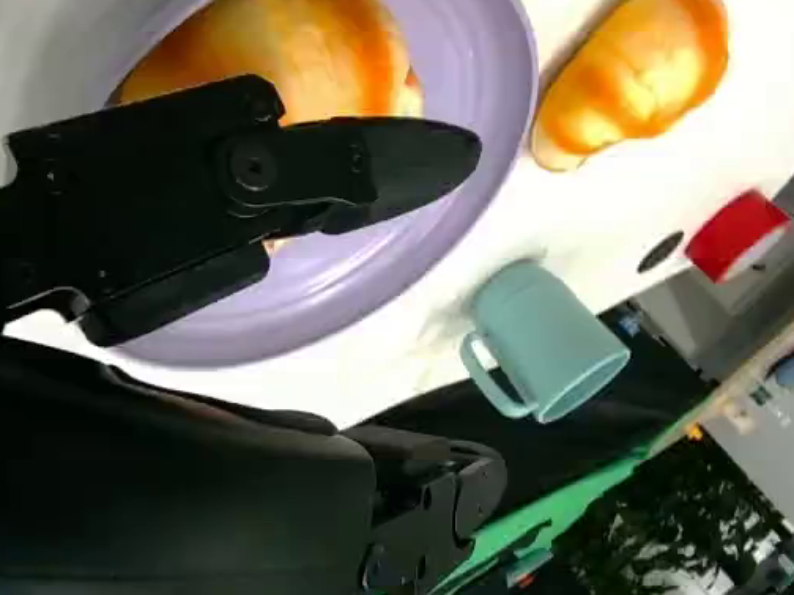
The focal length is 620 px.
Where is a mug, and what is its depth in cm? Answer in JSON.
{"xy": [556, 354], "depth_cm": 40.8}
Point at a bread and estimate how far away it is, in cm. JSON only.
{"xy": [651, 63], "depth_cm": 27.1}
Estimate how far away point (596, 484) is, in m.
0.989
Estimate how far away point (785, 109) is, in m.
0.499
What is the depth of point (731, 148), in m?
0.501
